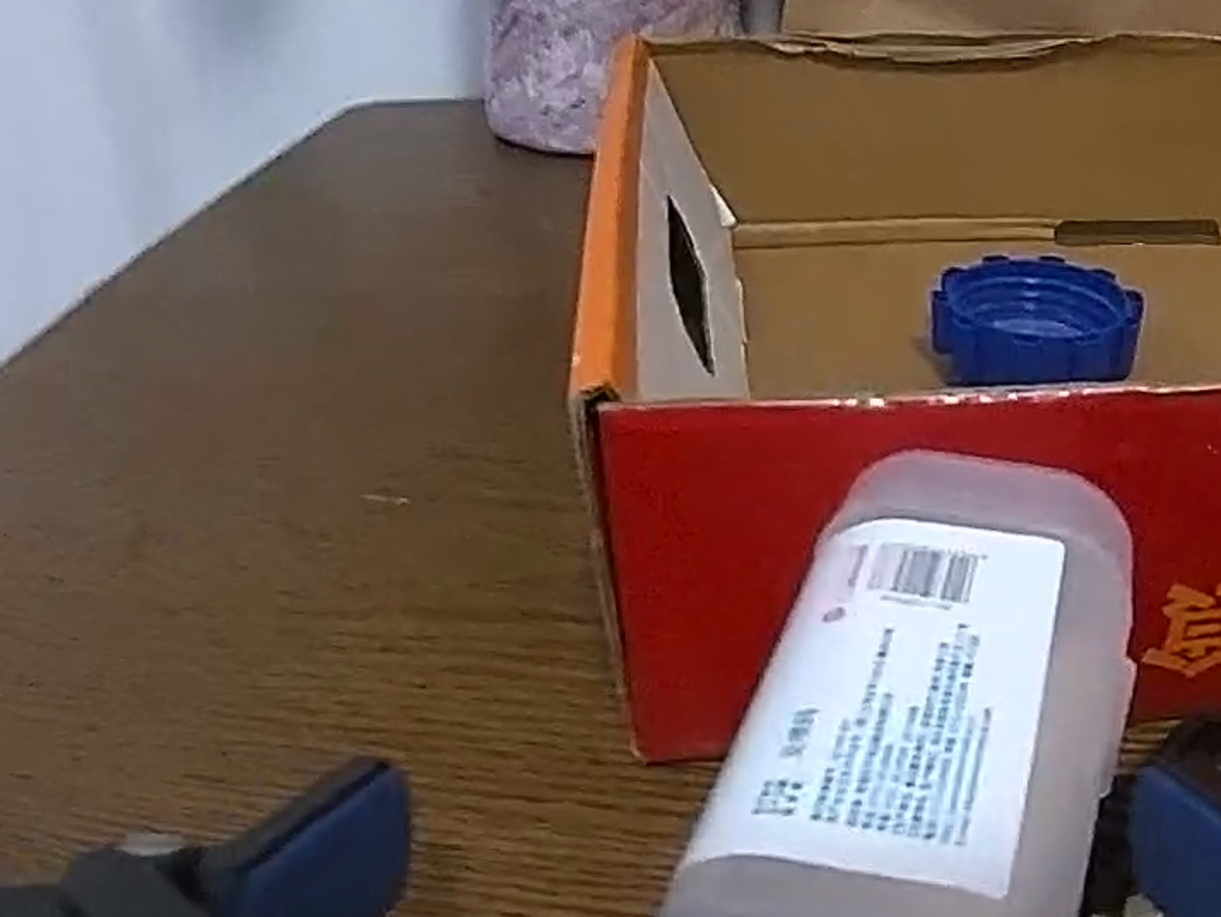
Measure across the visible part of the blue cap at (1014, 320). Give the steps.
Physical size ≈ 5.4 cm
Endpoints: (930, 323), (1142, 317)
Size in pixels = sqrt((1142 - 930)^2 + (323 - 317)^2) = 212 px
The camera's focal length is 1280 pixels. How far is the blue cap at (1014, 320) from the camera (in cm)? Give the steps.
Depth = focal length * physical size / size in pixels = 1280 * 5.4 / 212 = 32.6 cm
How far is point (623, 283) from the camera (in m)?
0.213
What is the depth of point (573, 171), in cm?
47.6
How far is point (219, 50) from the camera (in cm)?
61.5
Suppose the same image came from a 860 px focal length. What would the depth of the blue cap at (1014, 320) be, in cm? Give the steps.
Depth = focal length * physical size / size in pixels = 860 * 5.4 / 212 = 21.9 cm
